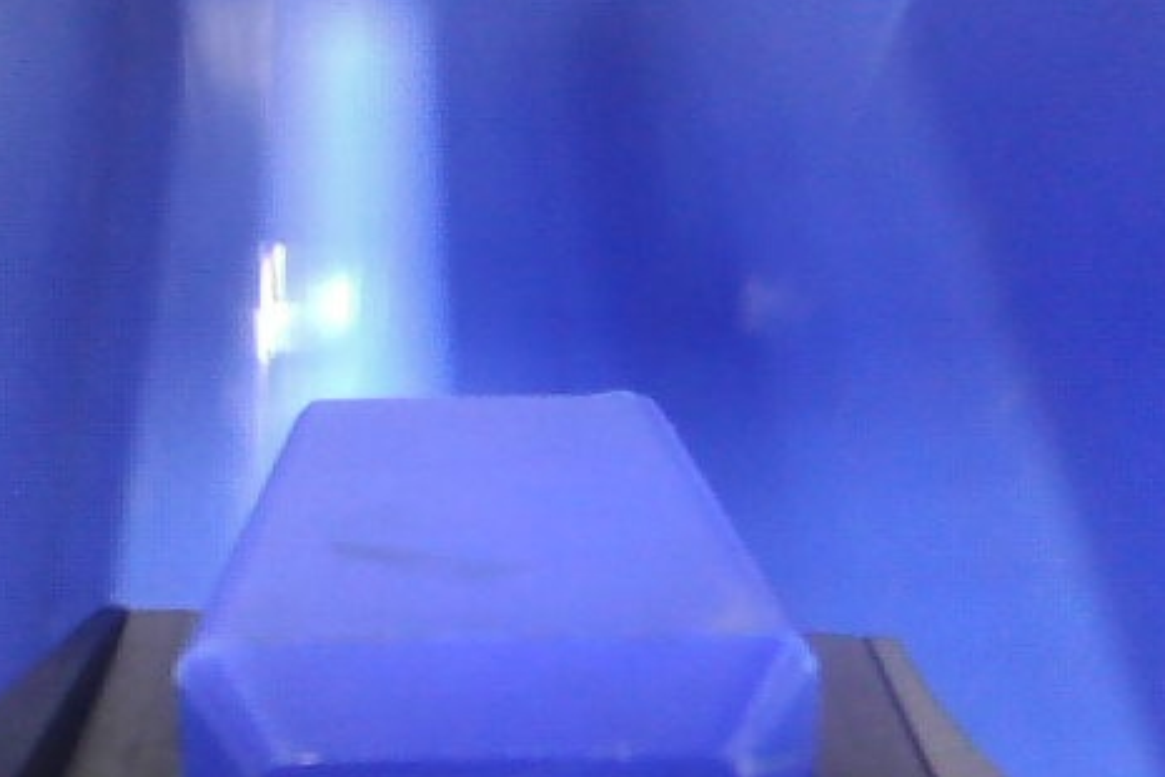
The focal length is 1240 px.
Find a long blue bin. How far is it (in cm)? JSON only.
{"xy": [905, 186], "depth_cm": 41.9}
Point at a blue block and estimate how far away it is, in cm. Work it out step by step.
Location: (499, 675)
Edges: (186, 746), (810, 746)
Size in pixels = 810 − 186 = 624 px
Real size ≈ 4.0 cm
Depth = focal length × real size / size in pixels = 1240 × 4.0 / 624 = 7.9 cm
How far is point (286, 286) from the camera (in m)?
0.392
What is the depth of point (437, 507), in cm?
10.3
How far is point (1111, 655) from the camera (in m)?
0.337
